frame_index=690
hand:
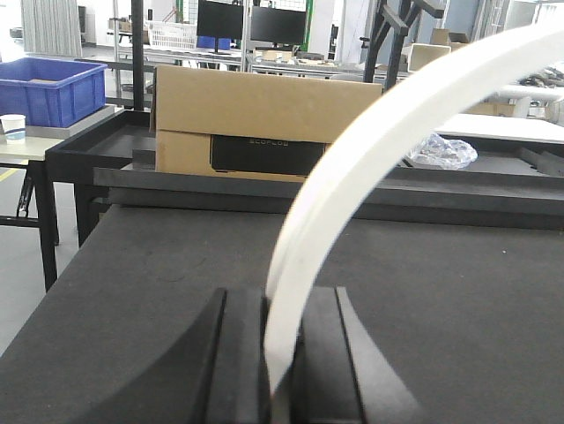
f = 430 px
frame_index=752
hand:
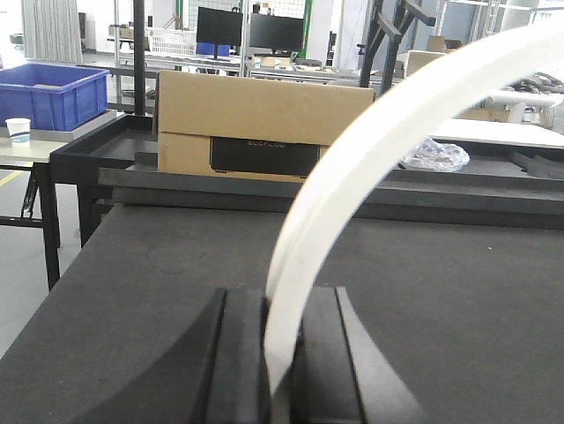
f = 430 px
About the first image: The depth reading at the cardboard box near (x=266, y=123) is 881 millimetres.
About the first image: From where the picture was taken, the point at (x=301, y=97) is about 872 millimetres away.
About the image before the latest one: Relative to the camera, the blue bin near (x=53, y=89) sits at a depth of 1336 millimetres.
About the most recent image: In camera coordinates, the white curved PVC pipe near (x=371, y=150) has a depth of 80 millimetres.
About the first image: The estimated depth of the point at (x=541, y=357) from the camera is 588 millimetres.
